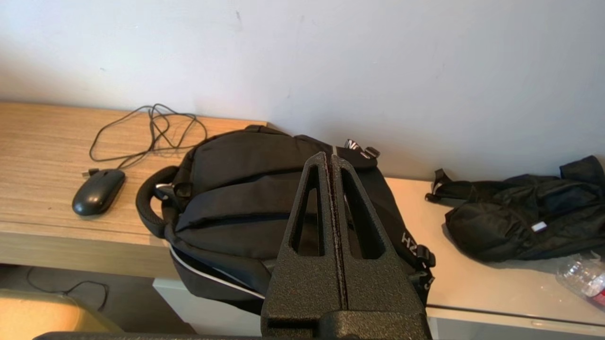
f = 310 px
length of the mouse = 0.108 m
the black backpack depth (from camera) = 0.455 m
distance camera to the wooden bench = 0.722 m
